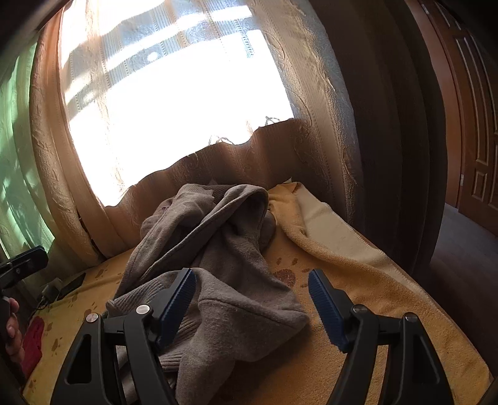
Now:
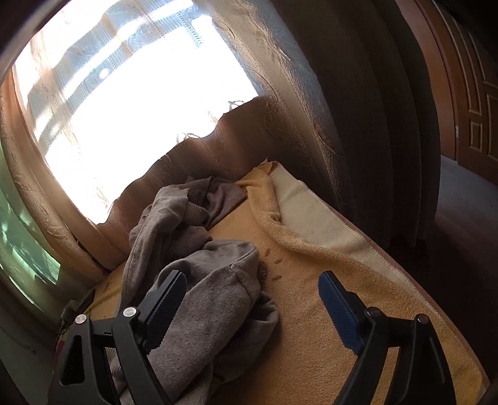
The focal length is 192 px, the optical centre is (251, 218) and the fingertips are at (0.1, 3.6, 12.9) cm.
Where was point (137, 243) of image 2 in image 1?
[153, 230]
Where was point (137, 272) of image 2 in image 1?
[147, 257]
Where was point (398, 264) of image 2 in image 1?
[413, 279]
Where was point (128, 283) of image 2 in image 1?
[133, 266]
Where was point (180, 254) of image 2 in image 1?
[196, 250]
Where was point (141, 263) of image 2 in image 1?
[153, 249]
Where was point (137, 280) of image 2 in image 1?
[144, 265]
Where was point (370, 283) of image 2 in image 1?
[393, 291]
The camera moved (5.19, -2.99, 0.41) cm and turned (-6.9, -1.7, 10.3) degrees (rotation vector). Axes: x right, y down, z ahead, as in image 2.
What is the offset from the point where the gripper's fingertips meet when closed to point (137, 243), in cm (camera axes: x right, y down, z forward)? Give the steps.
In image 1: (153, 230)
Lens distortion: too large to triangulate
Depth by eye ~ 28.4 cm
Right of the camera ~ -19.5 cm
Down from the camera ~ 4.1 cm
Offset = (right, down, depth) - fingertips = (-19.5, 4.1, 28.4) - (0.1, 3.6, 12.9) = (-19.6, 0.5, 15.5) cm
Is that point where the fingertips would close? no
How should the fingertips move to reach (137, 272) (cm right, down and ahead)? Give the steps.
In image 1: (147, 257)
Lens distortion: too large to triangulate
Depth by eye ~ 25.2 cm
Right of the camera ~ -17.7 cm
Down from the camera ~ 8.3 cm
Offset = (right, down, depth) - fingertips = (-17.7, 8.3, 25.2) - (0.1, 3.6, 12.9) = (-17.8, 4.7, 12.3) cm
Is that point where the fingertips would close? no
